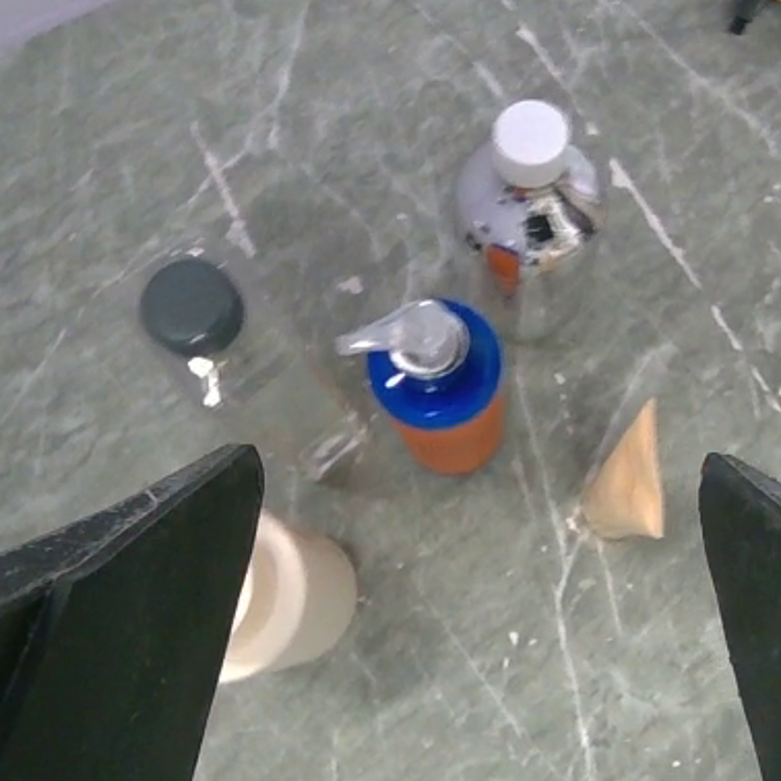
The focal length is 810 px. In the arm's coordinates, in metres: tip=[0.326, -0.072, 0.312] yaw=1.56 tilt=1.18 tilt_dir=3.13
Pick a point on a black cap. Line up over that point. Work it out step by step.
Black cap: pixel (191, 304)
Where the gripper would land: (505, 572)
Gap right in the image ≈ -0.111 m
Gap up in the image ≈ 0.082 m
Image right, in the arm's axes = (cos(yaw), sin(yaw)) = (cos(1.56), sin(1.56)) = (0.011, 1.000)
Image up, in the arm's axes = (-sin(yaw), cos(yaw)) = (-1.000, 0.011)
Move = gap right × image right + gap up × image up = -0.111 × (0.011, 1.000) + 0.082 × (-1.000, 0.011) = (-0.083, -0.110) m
Goal = tip + move = (0.326, -0.072) + (-0.083, -0.110) = (0.243, -0.182) m
Distance to move = √((-0.083)² + (-0.110)²) = 0.138 m
Lined up before moving (within 0.02 m)? 0.138 ≥ 0.02, so no
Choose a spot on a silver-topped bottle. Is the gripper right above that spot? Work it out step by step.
Silver-topped bottle: pixel (525, 191)
Where the gripper would land: (505, 572)
Gap right in the image ≈ 0.010 m
Gap up in the image ≈ 0.149 m
Image right, in the arm's axes = (cos(yaw), sin(yaw)) = (cos(1.56), sin(1.56)) = (0.011, 1.000)
Image up, in the arm's axes = (-sin(yaw), cos(yaw)) = (-1.000, 0.011)
Move = gap right × image right + gap up × image up = 0.010 × (0.011, 1.000) + 0.149 × (-1.000, 0.011) = (-0.149, 0.012) m
Goal = tip + move = (0.326, -0.072) + (-0.149, 0.012) = (0.177, -0.060) m
Distance to move = √((-0.149)² + 0.012²) = 0.149 m
Lined up (within 0.02 m)? 0.149 ≥ 0.02, so no
